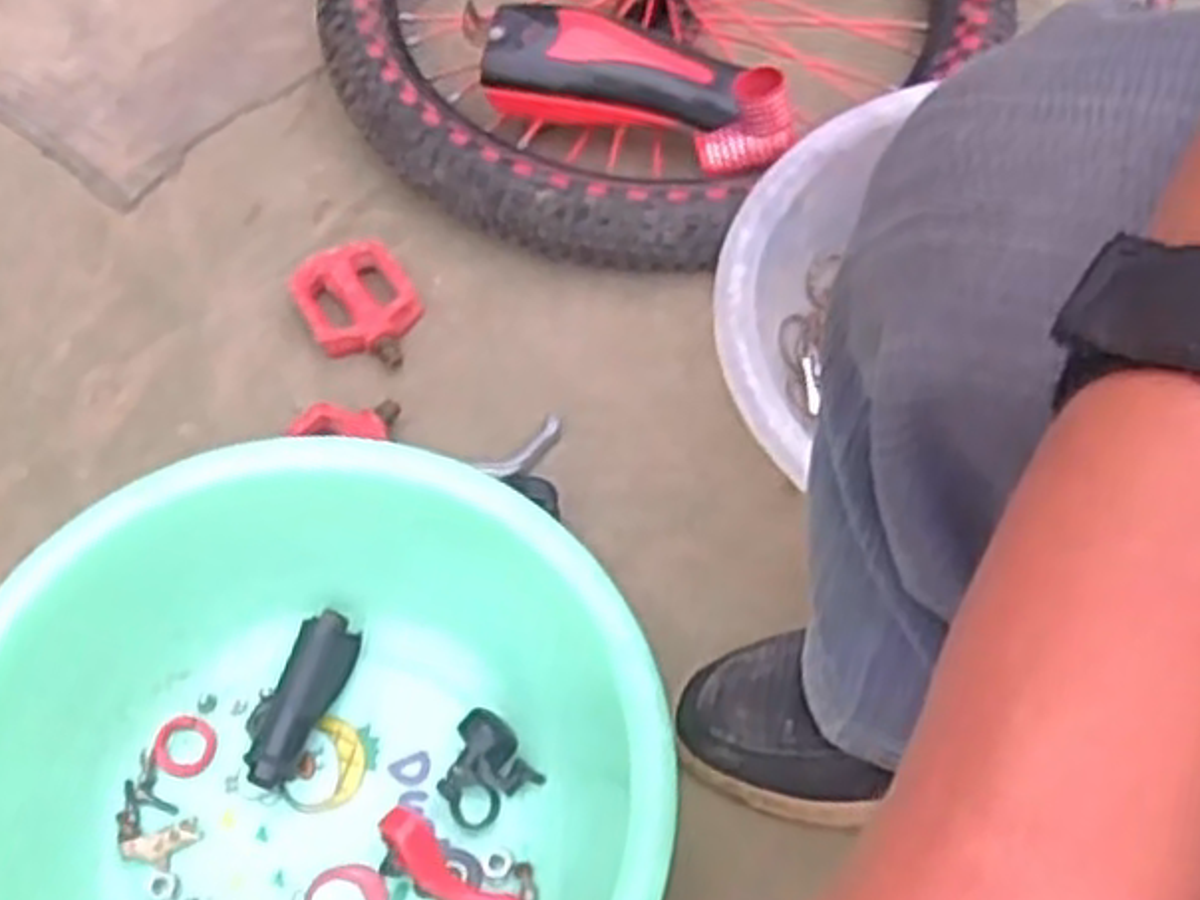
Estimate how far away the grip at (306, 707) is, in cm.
74.5
